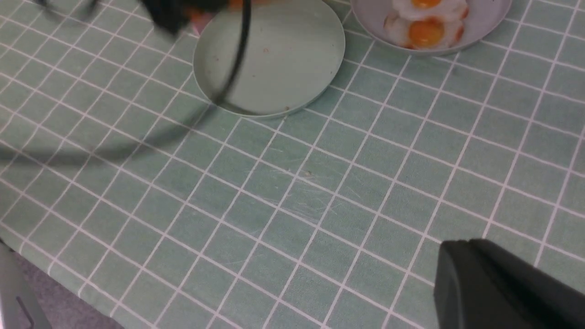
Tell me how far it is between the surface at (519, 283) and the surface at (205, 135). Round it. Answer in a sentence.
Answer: The Euclidean distance from the surface at (519, 283) to the surface at (205, 135) measures 43 cm.
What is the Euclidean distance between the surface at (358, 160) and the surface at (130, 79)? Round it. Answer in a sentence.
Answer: The vector from the surface at (358, 160) to the surface at (130, 79) has a length of 32 cm.
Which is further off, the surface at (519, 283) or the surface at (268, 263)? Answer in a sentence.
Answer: Ranking the surface at (519, 283) and the surface at (268, 263) by depth, the farther comes out as the surface at (268, 263).
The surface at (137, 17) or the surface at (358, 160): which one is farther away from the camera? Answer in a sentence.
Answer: Measured from the camera, the farther of the surface at (137, 17) and the surface at (358, 160) is the surface at (137, 17).
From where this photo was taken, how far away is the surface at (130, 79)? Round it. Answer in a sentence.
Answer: Seen from the camera, the surface at (130, 79) lies at a depth of 54 cm.
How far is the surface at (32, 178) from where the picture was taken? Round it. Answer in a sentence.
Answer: From where the picture was taken, the surface at (32, 178) is about 50 cm away.
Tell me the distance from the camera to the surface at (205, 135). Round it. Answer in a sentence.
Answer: The scene depth at the surface at (205, 135) is 49 cm.
